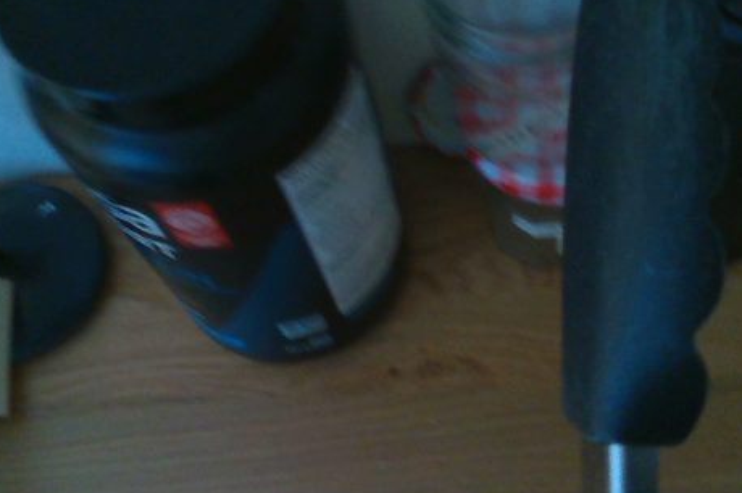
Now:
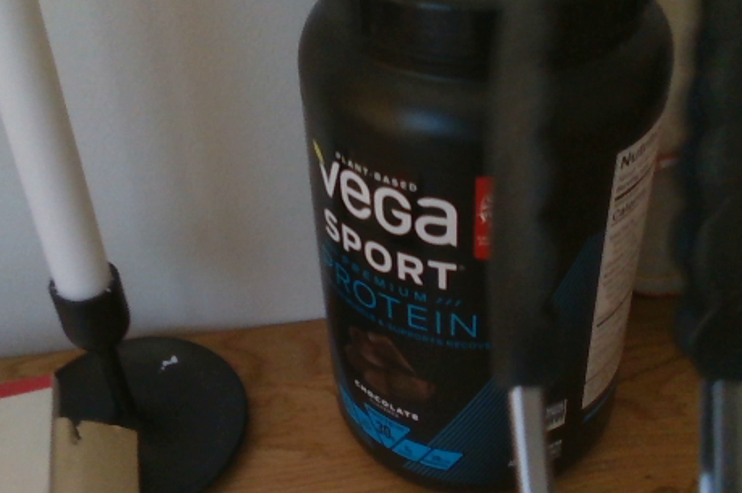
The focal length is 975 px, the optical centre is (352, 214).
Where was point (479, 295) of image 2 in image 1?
[203, 264]
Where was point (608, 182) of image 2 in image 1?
[284, 200]
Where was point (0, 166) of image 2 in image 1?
out of view
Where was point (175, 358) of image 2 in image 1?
[55, 212]
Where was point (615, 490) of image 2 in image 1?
[391, 361]
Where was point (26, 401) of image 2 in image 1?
out of view
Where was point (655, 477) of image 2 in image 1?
[428, 352]
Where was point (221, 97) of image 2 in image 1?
hidden
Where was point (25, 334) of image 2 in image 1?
out of view
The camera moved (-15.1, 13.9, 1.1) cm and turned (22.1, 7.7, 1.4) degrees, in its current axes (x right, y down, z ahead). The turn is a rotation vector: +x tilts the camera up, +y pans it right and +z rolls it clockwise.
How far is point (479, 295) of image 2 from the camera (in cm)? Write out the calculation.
Match in image 1: (203, 264)
Lens distortion: small
Corrected for the turn = (203, 264) rotated by (-22.1, -7.7, -1.4) degrees = (47, 685)
Parallax in x = 47 − 479 = -432 px
Pixels from centre = 47 − 352 = -305 px
Depth = (focal length × move right − pixels from centre × move ahead) / parallax = (975 × (-15.1) − (-305) × 1.1) / (-432) = (-14722.5 − (-335.5)) / (-432) = -14387 / (-432) = 33.3 cm
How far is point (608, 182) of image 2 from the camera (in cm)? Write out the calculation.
Match in image 1: (284, 200)
Lens distortion: small
Corrected for the turn = (284, 200) rotated by (-22.1, -7.7, -1.4) degrees = (143, 602)
Parallax in x = 143 − 608 = -465 px
Pixels from centre = 143 − 352 = -209 px
Depth = (focal length × move right − pixels from centre × move ahead) / parallax = (975 × (-15.1) − (-209) × 1.1) / (-465) = (-14722.5 − (-229.9)) / (-465) = -14492.6 / (-465) = 31.2 cm
